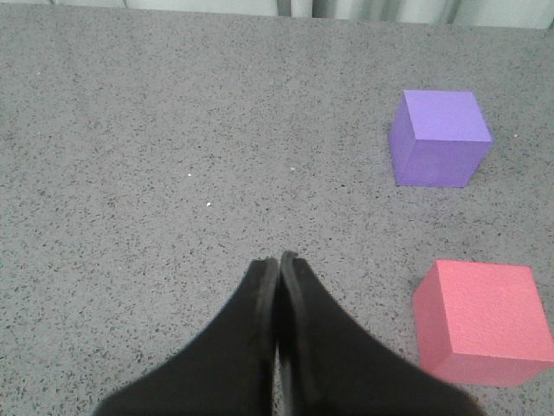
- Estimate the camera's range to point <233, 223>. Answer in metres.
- Roughly 0.356 m.
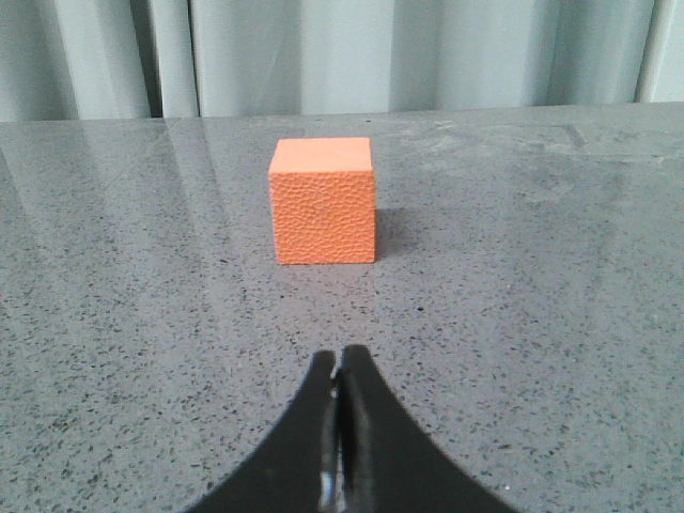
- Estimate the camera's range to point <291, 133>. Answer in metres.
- Roughly 0.570 m.
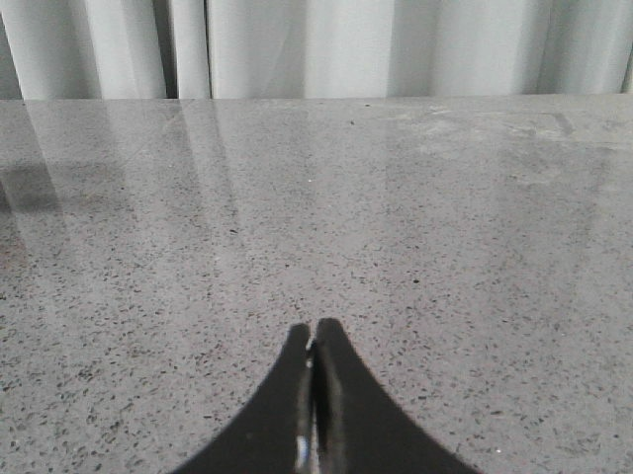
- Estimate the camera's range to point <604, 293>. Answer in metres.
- Roughly 0.257 m.
